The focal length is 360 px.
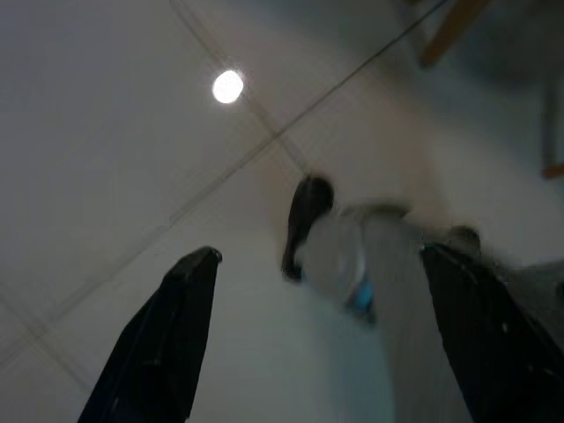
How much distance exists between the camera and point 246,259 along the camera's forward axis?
0.665 meters

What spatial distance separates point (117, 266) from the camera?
2.143ft

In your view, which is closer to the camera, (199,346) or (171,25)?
(199,346)

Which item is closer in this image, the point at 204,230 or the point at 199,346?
the point at 199,346

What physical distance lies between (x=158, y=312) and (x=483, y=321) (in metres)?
0.071

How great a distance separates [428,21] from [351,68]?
0.164 m

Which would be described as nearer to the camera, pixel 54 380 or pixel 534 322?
pixel 534 322

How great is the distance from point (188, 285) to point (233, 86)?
23.87 inches

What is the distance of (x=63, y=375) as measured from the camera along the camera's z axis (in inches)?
26.01

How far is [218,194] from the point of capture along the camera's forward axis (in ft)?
2.135

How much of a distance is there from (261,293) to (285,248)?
0.095 m

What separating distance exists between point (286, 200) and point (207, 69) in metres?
0.271

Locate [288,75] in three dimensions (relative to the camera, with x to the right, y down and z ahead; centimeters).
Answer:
(0.6, -24.0, 64.2)

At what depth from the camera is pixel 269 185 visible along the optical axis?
2.153ft

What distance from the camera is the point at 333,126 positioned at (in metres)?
0.657

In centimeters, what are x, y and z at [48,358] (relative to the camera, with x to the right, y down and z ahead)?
(-43.3, 27.2, 65.5)

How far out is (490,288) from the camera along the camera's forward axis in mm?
82

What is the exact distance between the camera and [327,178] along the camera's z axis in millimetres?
660

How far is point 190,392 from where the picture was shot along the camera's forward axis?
3.28 inches

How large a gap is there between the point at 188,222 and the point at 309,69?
35.2cm

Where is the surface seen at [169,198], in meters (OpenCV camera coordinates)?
(-0.209, -0.020, 0.650)
